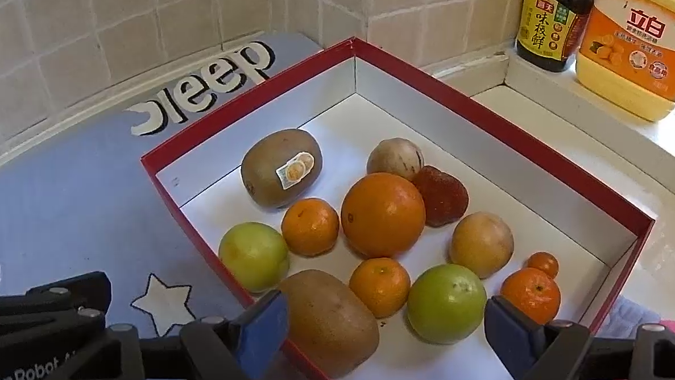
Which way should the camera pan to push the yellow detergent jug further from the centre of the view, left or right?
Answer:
left
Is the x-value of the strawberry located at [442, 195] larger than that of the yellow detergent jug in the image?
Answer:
no
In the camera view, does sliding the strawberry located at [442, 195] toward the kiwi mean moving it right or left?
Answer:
left
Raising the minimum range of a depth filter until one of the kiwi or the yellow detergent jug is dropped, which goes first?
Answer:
the kiwi
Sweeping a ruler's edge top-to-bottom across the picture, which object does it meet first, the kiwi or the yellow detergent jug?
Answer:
the yellow detergent jug
